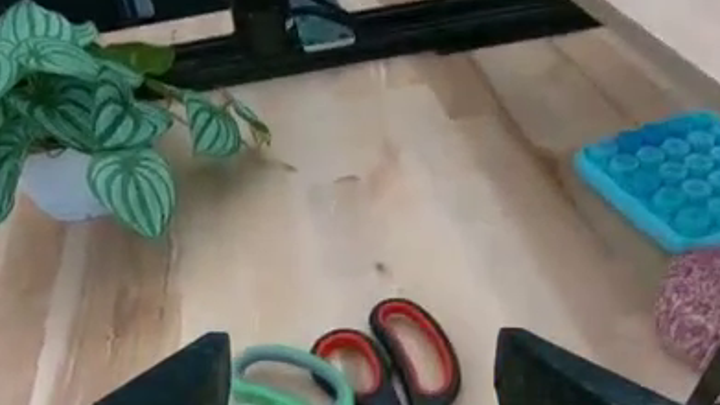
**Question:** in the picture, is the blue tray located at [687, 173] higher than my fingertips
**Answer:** Yes.

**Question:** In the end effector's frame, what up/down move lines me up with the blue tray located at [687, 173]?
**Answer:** 2.9 centimeters down.

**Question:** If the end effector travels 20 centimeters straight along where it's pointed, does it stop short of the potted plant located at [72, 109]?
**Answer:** Yes.

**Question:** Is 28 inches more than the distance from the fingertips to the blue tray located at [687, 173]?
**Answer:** Yes.

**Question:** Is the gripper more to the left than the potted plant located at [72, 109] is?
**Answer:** No.

